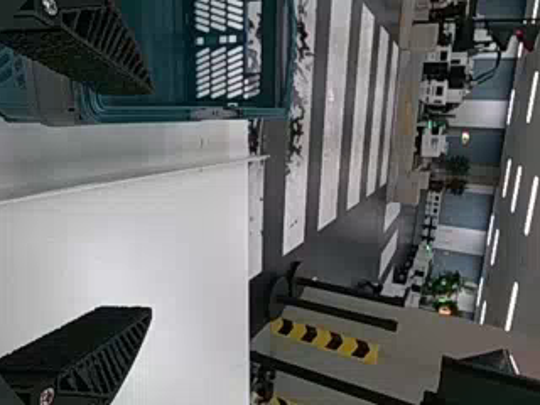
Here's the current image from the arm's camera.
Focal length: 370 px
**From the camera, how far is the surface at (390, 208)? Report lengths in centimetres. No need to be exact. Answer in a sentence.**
Relative to the camera, the surface at (390, 208) sits at a depth of 708 cm.

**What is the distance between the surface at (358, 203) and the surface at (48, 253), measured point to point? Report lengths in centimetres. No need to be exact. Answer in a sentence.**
Measured point to point, the surface at (358, 203) and the surface at (48, 253) are 450 cm apart.

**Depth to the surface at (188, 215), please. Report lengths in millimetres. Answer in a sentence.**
Looking through the camera, the surface at (188, 215) is about 576 mm away.

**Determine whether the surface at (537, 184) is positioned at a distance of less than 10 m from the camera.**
yes

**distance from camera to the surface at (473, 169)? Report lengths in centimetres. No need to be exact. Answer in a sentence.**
Seen from the camera, the surface at (473, 169) lies at a depth of 1345 cm.

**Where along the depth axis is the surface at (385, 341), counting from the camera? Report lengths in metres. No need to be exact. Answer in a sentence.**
The z-distance from the camera to the surface at (385, 341) is 2.59 m.

